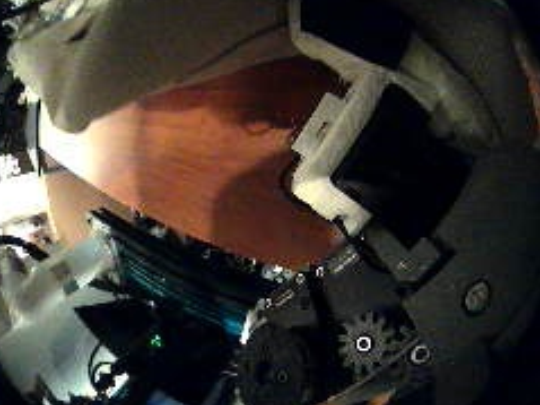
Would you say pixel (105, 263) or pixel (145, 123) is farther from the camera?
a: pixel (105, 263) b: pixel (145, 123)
a
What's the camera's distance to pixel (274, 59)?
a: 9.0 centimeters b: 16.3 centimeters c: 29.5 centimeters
a
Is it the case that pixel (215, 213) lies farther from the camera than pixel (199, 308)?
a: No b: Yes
a
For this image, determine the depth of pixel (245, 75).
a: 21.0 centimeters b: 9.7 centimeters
b
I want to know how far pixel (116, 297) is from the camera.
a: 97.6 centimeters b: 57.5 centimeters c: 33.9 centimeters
c
